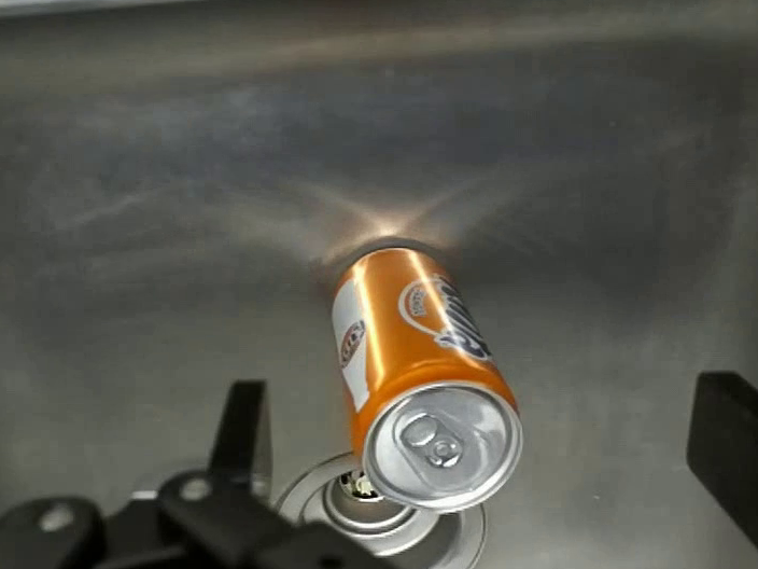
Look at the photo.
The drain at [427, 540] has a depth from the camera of 43.8 centimetres.
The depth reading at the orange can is 25.7 centimetres.
